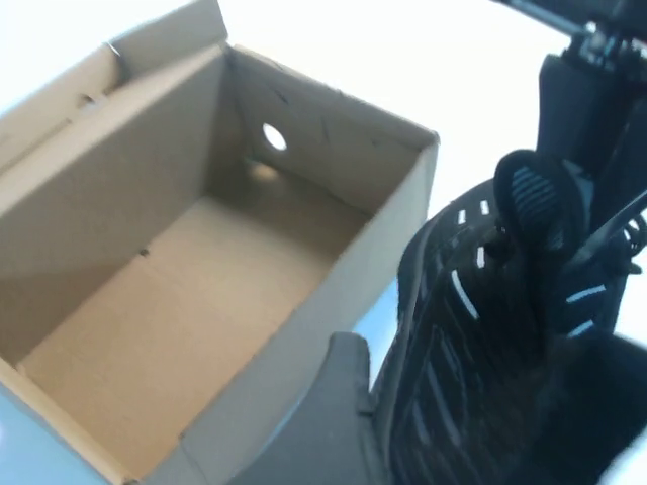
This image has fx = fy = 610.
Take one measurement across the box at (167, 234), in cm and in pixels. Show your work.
True span: about 31.1 cm
Edges: (32, 407), (295, 73)
Span in pixels = sqrt((295 - 32)^2 + (407 - 73)^2) = 425 px
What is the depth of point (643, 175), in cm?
21.0
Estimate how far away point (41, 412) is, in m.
0.362
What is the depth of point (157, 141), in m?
0.525
